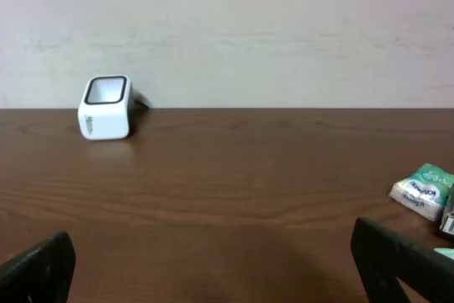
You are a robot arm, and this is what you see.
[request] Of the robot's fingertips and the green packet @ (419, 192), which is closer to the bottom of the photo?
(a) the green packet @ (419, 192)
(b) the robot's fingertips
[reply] b
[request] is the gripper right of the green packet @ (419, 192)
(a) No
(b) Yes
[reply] a
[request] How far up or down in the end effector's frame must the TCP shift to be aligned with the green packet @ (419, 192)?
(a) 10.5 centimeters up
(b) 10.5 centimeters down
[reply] b
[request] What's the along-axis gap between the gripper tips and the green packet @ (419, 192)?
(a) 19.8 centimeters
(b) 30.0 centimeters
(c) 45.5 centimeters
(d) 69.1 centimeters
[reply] a
